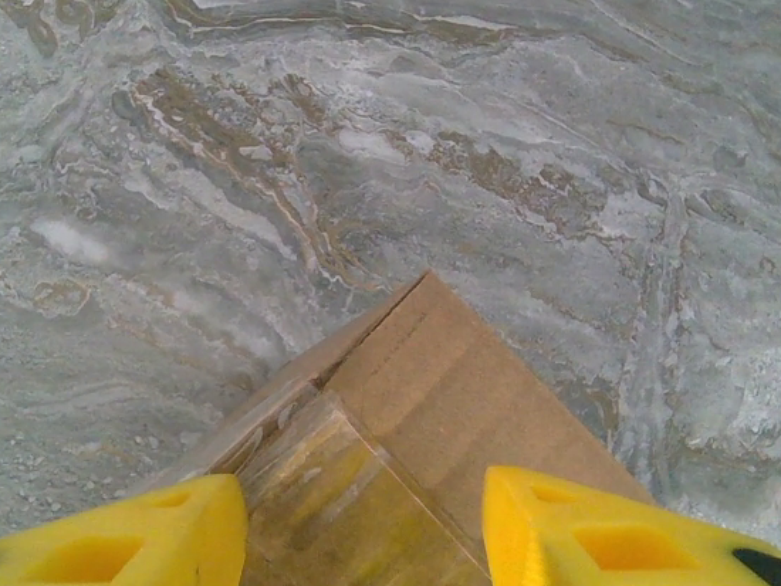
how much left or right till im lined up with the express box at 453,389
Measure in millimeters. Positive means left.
-20
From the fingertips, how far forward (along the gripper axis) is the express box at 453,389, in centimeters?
2.2
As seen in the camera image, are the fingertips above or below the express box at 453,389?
below
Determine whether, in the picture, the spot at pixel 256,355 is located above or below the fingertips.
above
